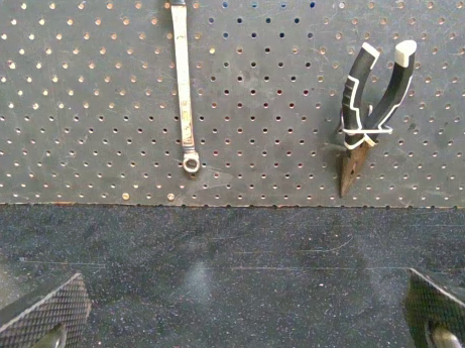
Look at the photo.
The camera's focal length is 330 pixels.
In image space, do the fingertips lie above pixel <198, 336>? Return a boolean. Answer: true
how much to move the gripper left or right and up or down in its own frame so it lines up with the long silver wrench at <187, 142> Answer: left: 2.7 in, then down: 2.1 in
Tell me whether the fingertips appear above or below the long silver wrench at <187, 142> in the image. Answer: below
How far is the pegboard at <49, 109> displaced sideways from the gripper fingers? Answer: left: 8.3 in
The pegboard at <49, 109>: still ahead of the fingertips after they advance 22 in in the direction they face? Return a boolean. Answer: false
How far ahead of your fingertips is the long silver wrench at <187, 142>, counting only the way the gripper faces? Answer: 9.6 in
